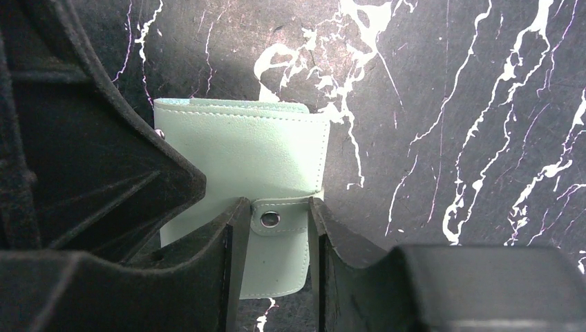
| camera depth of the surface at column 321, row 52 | 15 cm |
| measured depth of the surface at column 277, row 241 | 16 cm |
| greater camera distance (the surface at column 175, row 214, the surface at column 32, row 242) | The surface at column 175, row 214 |
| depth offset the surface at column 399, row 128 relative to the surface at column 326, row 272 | 9 cm |
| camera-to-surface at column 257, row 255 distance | 16 cm |
